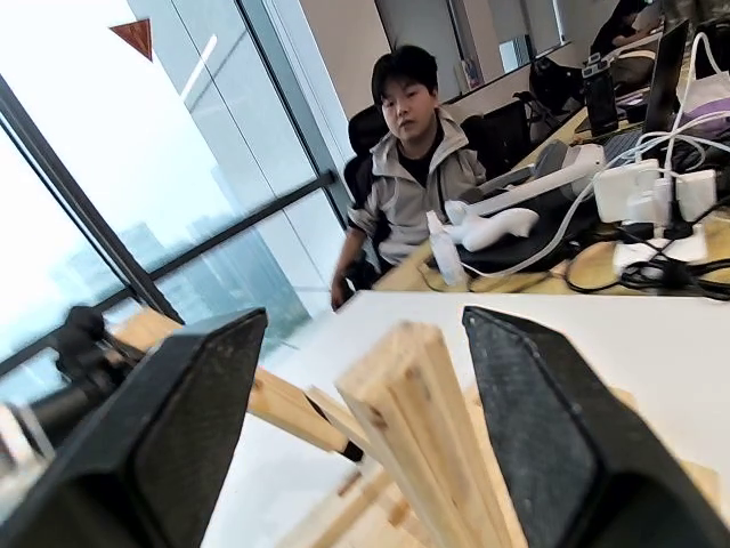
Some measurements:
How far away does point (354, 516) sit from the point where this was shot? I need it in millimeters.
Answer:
319
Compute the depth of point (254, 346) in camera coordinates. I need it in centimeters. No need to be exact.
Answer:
9
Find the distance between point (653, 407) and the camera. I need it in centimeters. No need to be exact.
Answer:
30
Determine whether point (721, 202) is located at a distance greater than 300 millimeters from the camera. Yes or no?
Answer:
yes
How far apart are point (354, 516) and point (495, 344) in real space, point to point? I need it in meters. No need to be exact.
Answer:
0.31
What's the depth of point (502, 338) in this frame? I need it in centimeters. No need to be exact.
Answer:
8
